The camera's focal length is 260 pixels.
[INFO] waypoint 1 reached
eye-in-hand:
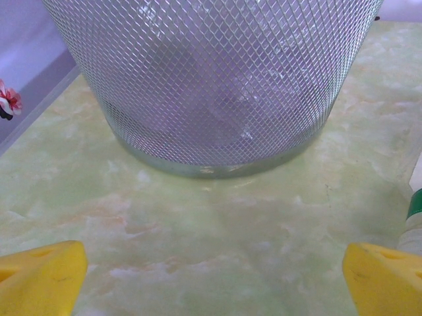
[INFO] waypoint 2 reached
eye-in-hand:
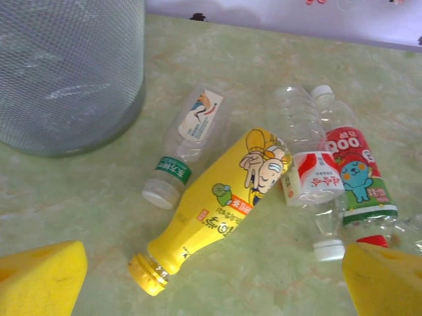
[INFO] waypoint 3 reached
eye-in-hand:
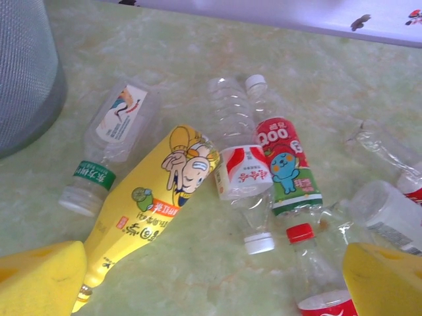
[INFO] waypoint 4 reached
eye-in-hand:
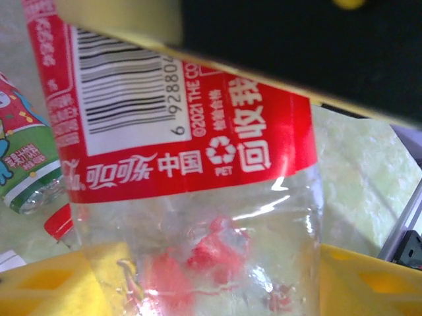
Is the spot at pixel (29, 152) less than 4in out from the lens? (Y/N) N.
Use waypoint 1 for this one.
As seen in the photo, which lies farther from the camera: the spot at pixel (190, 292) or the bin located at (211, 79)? I'd go with the spot at pixel (190, 292).
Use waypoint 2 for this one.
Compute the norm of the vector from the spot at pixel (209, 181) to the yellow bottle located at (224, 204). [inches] Approximately 1.2in.
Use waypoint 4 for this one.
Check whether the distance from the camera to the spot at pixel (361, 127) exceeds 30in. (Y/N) N.
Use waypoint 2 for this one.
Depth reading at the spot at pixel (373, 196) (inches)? It's roughly 11.6in from the lens.
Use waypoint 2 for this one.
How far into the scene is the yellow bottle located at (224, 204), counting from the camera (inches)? Somewhere near 10.2in.
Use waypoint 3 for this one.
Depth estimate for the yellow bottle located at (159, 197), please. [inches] 9.9in or so.
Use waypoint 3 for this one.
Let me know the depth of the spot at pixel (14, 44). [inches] Estimated at 8.2in.
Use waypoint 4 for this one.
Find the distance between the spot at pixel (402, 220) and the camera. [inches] Around 17.5in.
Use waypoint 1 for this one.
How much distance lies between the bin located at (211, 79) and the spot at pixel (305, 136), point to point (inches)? Approximately 3.9in.
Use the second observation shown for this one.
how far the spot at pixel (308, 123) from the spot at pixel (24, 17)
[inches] ~11.7in
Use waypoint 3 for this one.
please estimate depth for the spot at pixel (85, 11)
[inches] Approximately 16.4in.
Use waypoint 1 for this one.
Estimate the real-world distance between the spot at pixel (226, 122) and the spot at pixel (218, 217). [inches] Around 2.7in, point to point.
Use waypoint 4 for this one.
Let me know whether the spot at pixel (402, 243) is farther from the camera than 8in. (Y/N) Y.
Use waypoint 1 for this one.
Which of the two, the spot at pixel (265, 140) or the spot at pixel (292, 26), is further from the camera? The spot at pixel (265, 140), it's more distant.
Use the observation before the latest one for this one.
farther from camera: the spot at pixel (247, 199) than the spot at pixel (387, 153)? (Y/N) N.
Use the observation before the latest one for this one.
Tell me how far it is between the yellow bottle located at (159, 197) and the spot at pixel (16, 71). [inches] Roughly 6.6in in a straight line.
